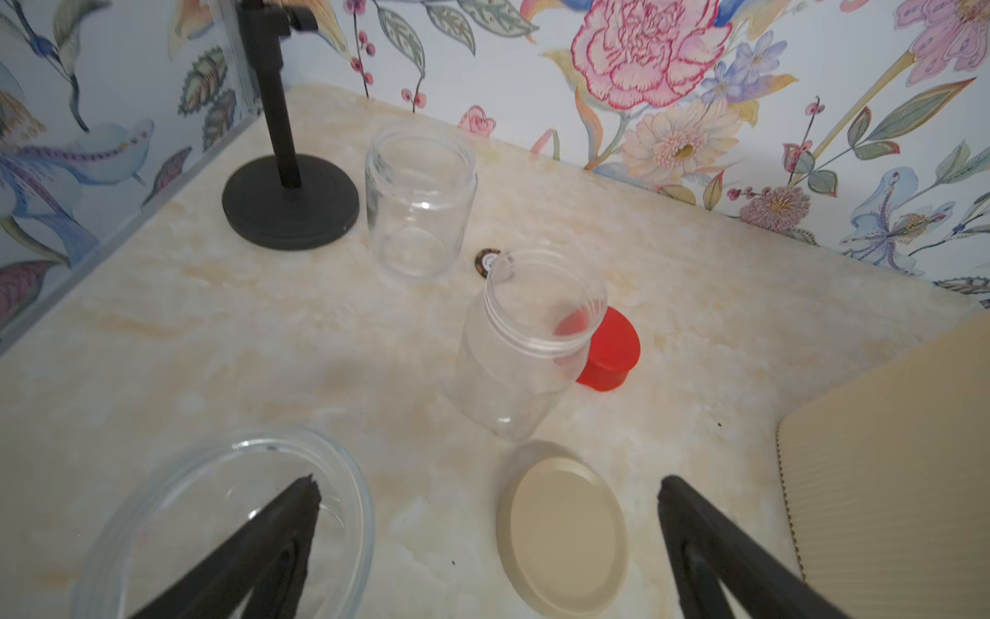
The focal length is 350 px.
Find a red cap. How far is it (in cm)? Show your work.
Location: (609, 349)
Edge pixels: (597, 391), (627, 319)
Size in pixels = sqrt((627 - 597)^2 + (391 - 319)^2) = 78 px
True size ≈ 6.7 cm
Distance = focal length * true size / size in pixels = 350 * 6.7 / 78 = 30.1 cm
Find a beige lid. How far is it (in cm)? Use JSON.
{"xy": [563, 530], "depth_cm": 21.2}
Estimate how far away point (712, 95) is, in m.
0.412
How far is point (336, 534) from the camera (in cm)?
19.9
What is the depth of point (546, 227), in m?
0.405
